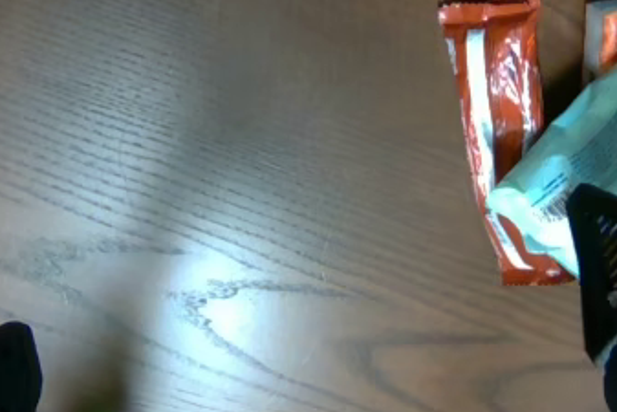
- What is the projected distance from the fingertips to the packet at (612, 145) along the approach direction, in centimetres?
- The packet at (612, 145) is 18.9 cm ahead.
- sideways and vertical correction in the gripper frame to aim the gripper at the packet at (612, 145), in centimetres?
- It's 14.2 cm to the right and 5.4 cm down.
